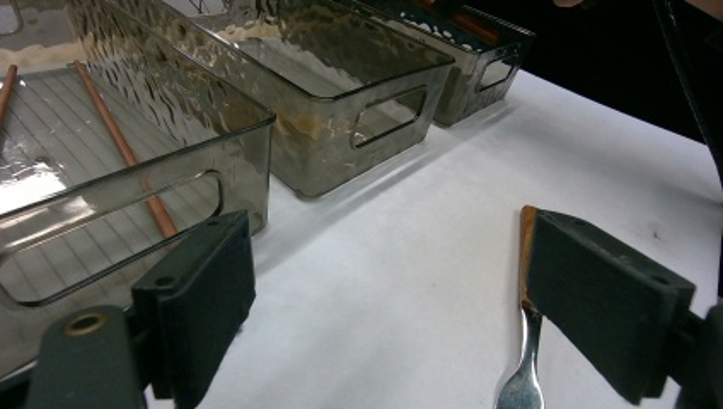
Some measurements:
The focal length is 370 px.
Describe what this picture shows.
A gripper's two dark fingers are above a white surface with a brown-handled metal utensil on it, beside a row of smoky see-through bins, the nearest holding thin brown sticks.
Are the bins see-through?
Yes, the bins are see-through.
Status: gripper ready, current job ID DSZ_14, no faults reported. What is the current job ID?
DSZ_14
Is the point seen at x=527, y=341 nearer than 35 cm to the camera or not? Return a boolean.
True
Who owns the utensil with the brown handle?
The photo can't show who owns it, so I can't tell.
